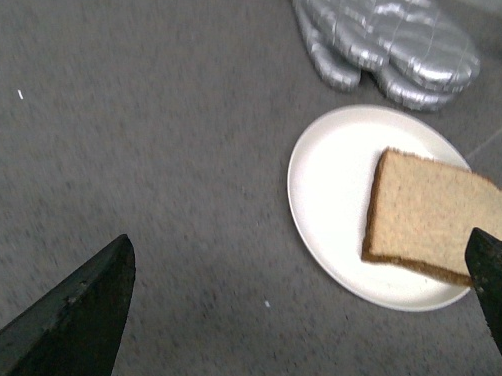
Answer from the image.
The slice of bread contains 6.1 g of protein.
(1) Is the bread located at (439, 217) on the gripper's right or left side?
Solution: right
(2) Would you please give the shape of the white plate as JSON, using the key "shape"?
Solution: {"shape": "round"}
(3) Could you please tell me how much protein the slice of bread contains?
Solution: 6.1 g of protein
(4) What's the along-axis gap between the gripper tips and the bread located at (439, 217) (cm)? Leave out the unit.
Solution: 19.0
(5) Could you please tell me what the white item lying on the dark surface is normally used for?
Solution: It is a plate, normally used for holding or serving food.
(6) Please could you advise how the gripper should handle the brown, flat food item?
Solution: Grip it gently by the edges.
